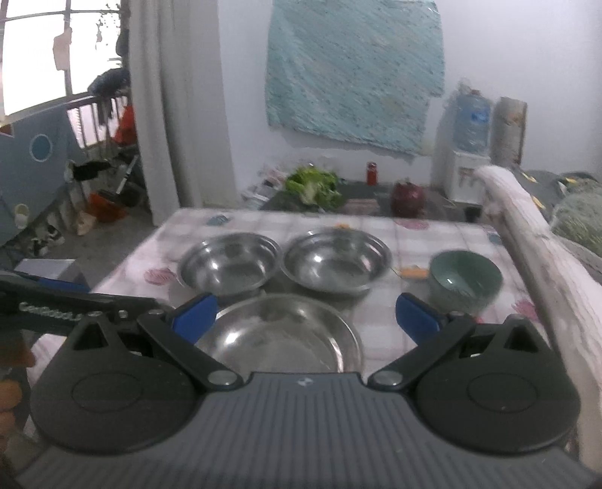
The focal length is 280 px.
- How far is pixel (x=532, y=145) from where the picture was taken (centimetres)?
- 154.6 cm
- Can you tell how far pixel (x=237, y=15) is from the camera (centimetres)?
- 156.1 cm
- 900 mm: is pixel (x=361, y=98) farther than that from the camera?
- Yes
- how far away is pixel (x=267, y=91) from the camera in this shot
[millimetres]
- 2121 mm
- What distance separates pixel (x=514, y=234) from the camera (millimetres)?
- 496 mm
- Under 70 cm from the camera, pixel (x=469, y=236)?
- Yes
